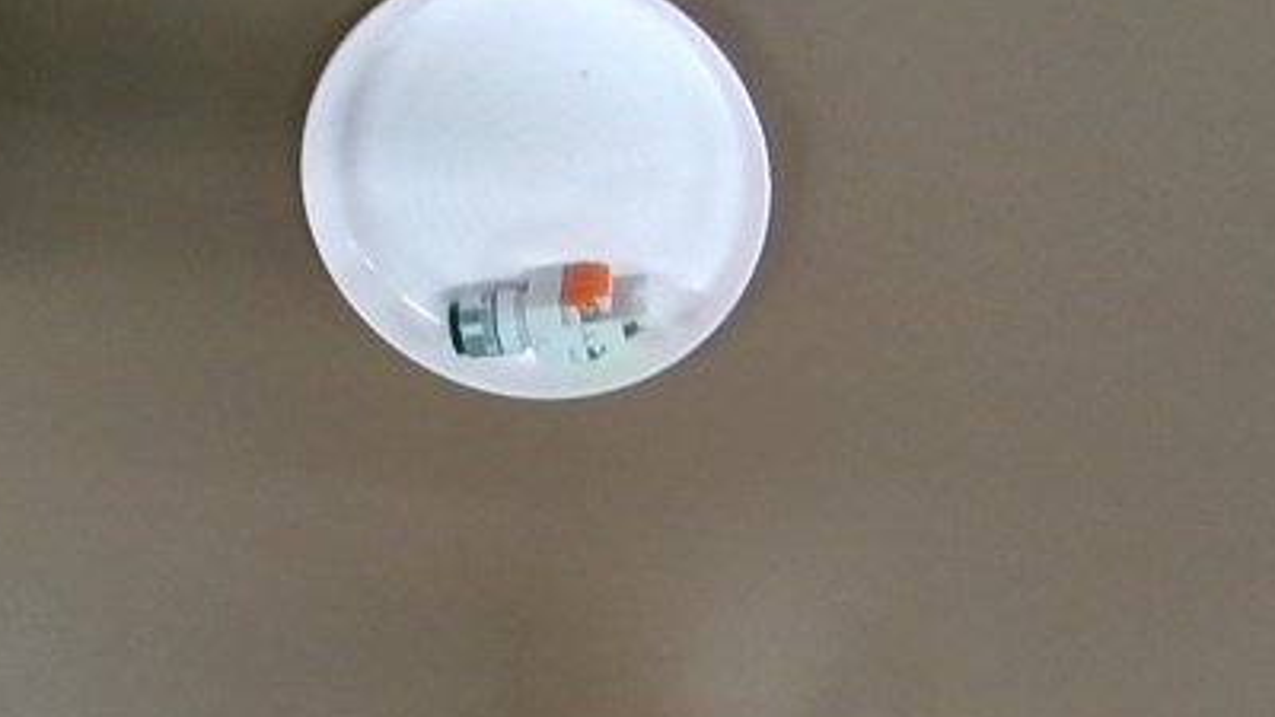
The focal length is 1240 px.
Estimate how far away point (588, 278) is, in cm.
51.3
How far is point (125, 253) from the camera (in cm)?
52.1
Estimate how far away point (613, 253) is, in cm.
51.5
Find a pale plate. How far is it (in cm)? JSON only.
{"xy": [524, 113], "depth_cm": 48.2}
